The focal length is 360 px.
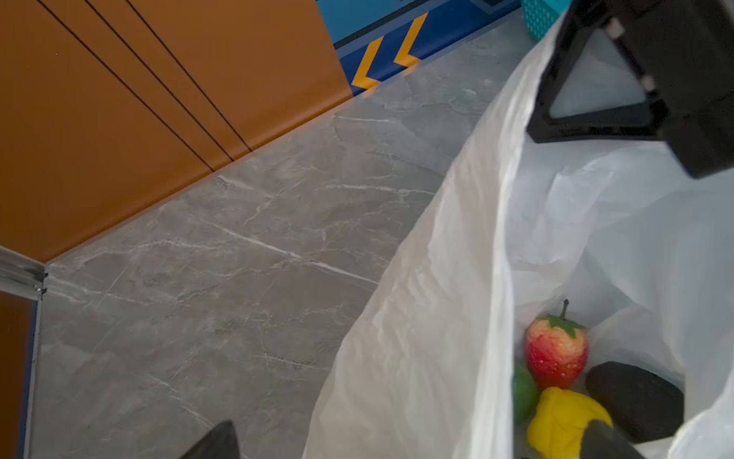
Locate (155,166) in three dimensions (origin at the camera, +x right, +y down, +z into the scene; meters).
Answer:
(-0.333, -0.094, 0.630)

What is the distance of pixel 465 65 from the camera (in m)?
0.583

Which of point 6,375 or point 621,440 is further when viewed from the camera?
point 6,375

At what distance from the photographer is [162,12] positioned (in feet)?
1.587

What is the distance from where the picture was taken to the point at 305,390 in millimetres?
425

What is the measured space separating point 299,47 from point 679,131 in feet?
1.840

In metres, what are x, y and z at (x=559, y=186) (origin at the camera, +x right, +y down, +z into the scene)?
(0.111, -0.023, 0.194)

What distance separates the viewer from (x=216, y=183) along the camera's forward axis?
62.7 centimetres

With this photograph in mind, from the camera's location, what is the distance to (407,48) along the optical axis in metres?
0.625

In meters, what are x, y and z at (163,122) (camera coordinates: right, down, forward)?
(-0.297, -0.149, 0.584)

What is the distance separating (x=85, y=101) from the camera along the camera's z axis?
52.8 centimetres

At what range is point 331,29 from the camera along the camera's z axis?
1.846ft

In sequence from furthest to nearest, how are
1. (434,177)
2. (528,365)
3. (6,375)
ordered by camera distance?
(6,375) → (434,177) → (528,365)

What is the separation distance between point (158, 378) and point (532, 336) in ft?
1.511

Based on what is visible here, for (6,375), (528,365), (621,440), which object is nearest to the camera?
(621,440)

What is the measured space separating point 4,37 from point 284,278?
0.390m

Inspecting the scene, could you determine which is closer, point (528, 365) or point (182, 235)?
point (528, 365)

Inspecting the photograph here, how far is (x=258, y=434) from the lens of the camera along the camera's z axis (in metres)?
0.420

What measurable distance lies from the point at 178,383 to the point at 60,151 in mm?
352

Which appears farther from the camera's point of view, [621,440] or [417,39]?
[417,39]

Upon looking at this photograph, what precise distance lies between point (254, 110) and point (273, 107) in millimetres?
28

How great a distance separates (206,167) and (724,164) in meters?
0.691

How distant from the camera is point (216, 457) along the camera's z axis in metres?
0.086
